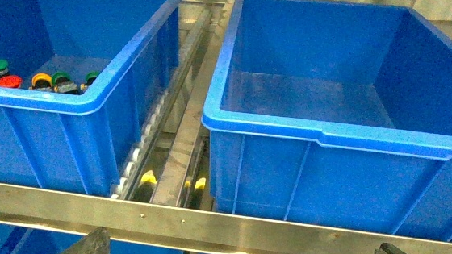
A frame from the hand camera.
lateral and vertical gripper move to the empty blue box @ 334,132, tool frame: 4.2 in right; 1.9 in down
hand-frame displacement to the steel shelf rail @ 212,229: 0.3 in left; 7.2 in down; 8.8 in forward
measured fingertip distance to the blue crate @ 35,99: 12.2 in
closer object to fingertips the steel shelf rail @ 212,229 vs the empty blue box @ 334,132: the empty blue box
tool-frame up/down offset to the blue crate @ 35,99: 1.1 in down
